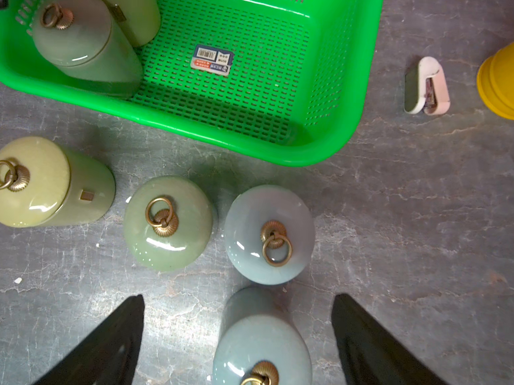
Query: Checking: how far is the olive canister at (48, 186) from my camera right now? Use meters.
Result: approximately 0.203 m
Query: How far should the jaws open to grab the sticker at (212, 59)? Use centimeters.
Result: approximately 3.5 cm
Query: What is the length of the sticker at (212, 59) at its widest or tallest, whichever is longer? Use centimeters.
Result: approximately 5.5 cm
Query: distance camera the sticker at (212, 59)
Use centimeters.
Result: approximately 31.6 cm
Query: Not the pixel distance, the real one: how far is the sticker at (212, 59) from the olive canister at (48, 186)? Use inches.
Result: approximately 9.5 in
